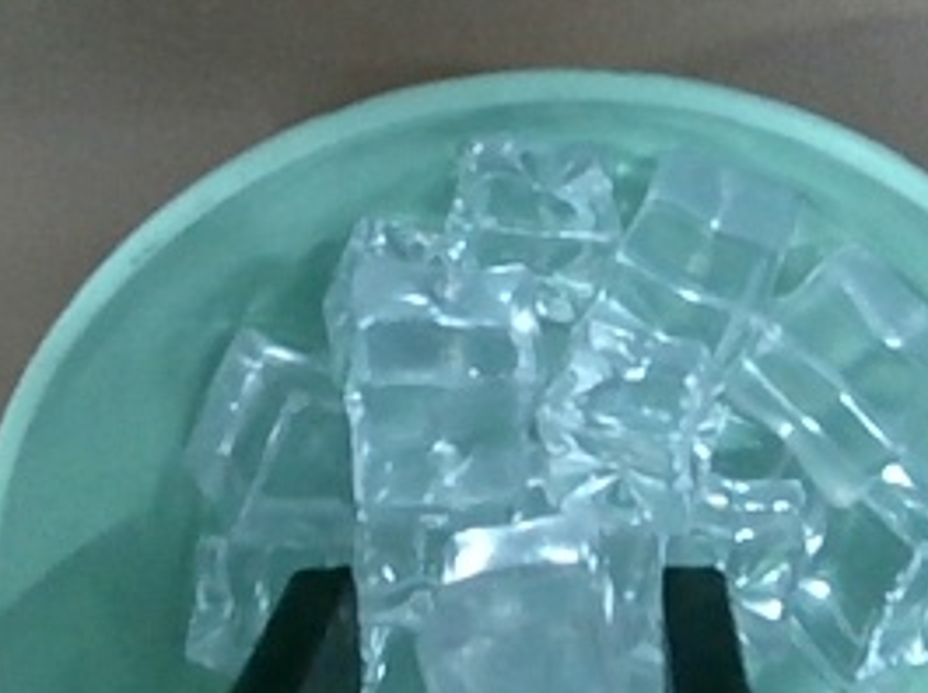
[request] Is the ice at (x=849, y=369)'s width under 6 centimeters?
[reply] Yes
